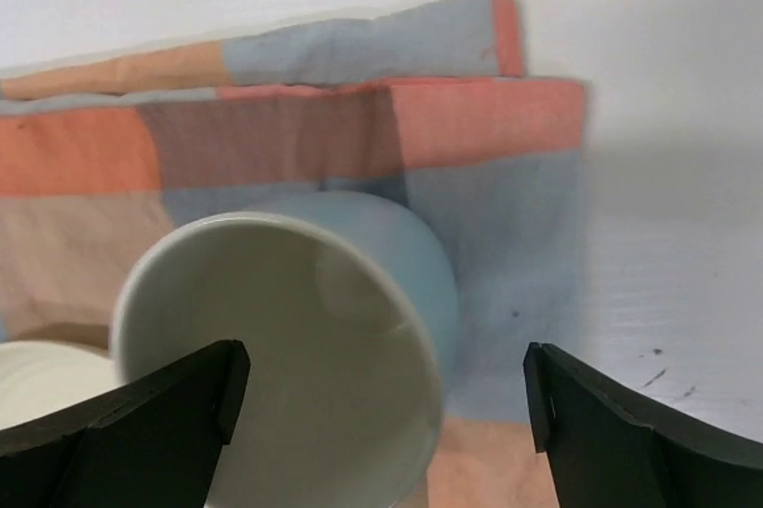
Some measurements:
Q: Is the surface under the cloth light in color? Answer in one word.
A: Yes
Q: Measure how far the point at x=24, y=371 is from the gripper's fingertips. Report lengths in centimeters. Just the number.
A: 20.2
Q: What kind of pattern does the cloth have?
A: It has a patchwork-like pattern of large colored blocks in orange, red, brown, tan and grayish blue.
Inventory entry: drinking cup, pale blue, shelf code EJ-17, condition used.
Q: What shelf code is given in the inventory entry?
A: EJ-17
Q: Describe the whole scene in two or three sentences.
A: A pale blue cup with a light interior lies on a colorful cloth, with its open rim facing the camera. Part of a cream-colored round object shows at the left edge, and the cloth rests on a white surface. Two dark gripper fingers reach in from the lower left and lower right.
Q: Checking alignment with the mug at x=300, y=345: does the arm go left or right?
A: left
